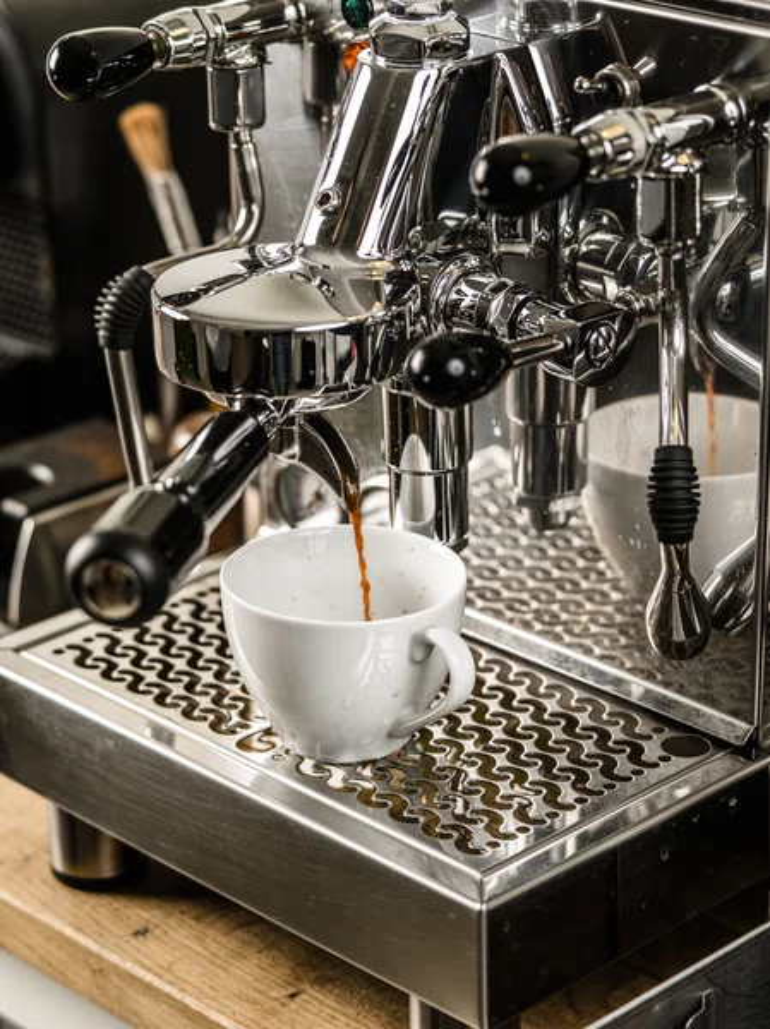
Query: How wide do my fingers need to spread to hold the white espresso cup at 342,649 (inches)? A rough figure will do.
Result: 4 inches
Query: How far is the chrome pipe at 129,415 from where the picture was taken (inches)? A rough figure will do.
Result: 44 inches
Query: Figure out the length of the metal tube at 673,347. Measure in inches. A rough figure will do.
Result: 3 inches
Query: Can the hand, opened 1.2 inches, get around the black rubber grip at 674,494? Return a boolean.
Result: True
Query: Does the black plastic cap at 136,556 have a width larger than 0.8 inches? Return a boolean.
Result: True
